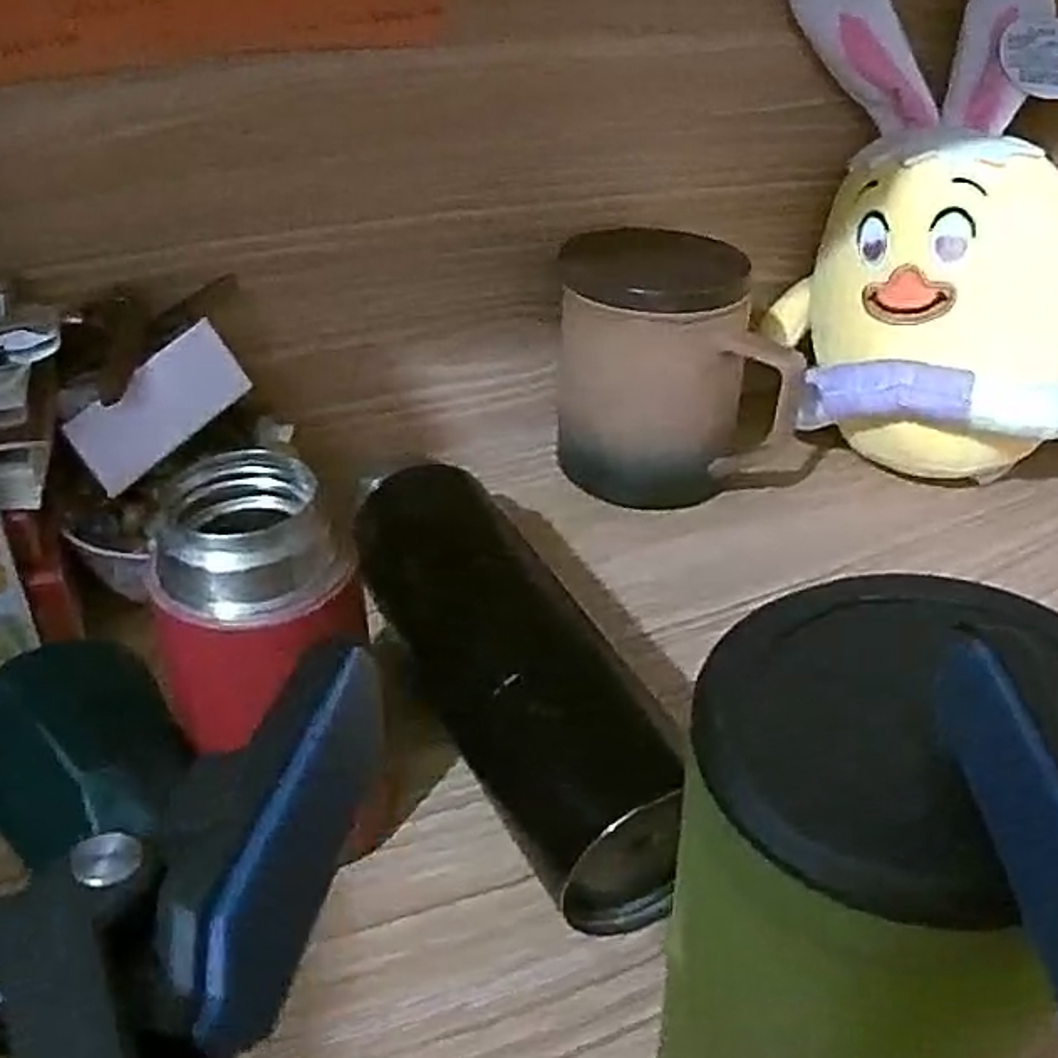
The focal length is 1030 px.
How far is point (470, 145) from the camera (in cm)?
46.0
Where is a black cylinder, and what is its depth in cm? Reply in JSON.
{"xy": [554, 725], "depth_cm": 28.4}
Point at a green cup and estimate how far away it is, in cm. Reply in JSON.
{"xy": [852, 966], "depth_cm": 10.5}
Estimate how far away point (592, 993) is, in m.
0.258
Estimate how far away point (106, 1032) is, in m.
0.054
